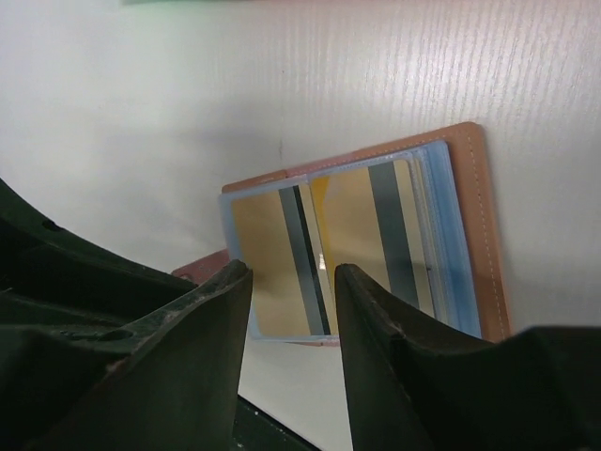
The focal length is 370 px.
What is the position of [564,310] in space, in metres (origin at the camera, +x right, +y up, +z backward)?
(0.103, -0.034, -0.141)

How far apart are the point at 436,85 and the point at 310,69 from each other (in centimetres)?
6.6

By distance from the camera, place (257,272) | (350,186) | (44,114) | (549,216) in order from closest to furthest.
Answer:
(549,216), (350,186), (257,272), (44,114)

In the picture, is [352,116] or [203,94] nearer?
[352,116]

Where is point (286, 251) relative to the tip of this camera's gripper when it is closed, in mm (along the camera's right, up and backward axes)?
(-4, 2, -65)

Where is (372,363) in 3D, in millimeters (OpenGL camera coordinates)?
(16, -30, -78)

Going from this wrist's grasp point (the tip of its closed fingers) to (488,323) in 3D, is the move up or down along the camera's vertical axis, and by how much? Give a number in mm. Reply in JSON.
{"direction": "down", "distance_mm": 24}

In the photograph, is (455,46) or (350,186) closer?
(455,46)

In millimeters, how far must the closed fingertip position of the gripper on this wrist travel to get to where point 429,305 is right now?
67

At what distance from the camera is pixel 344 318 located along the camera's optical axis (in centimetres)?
12.1

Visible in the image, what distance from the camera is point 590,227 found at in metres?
0.132

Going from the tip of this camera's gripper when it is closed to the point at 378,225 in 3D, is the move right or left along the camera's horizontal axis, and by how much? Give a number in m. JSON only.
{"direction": "right", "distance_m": 0.040}

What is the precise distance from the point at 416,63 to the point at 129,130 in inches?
9.57

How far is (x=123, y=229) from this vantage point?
345 mm

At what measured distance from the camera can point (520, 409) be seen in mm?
33

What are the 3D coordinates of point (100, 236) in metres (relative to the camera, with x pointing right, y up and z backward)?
(-0.205, -0.014, -0.380)

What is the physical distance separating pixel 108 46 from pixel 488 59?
0.965 ft

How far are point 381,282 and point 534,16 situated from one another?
12.1 cm

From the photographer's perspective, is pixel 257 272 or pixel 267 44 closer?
pixel 267 44

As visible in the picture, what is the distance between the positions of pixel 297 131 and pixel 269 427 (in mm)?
212

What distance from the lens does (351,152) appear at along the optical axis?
18.5 cm

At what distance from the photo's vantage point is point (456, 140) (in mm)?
150

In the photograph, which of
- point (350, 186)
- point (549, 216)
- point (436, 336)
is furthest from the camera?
point (350, 186)

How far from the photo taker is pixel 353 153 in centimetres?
18.4

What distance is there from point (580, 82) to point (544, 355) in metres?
0.135

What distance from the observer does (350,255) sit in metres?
0.185

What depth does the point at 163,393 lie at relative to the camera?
0.057m
